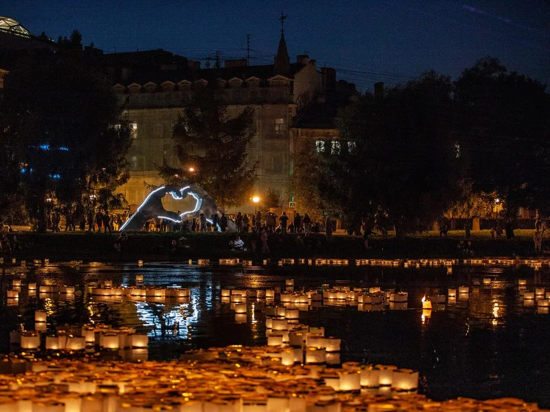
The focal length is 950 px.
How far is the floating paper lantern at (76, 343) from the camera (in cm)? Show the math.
Endpoints: (66, 342), (85, 342)
True size ≈ 29.3 cm
Size in pixels = 85 - 66 = 19 px
Depth = focal length · true size / size in pixels = 950 · 29.3 / 19 = 1465.0 cm
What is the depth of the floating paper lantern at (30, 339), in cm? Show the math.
Endpoints: (20, 340), (40, 340)
True size ≈ 30.4 cm
Size in pixels = 40 - 20 = 20 px
Depth = focal length · true size / size in pixels = 950 · 30.4 / 20 = 1444.0 cm
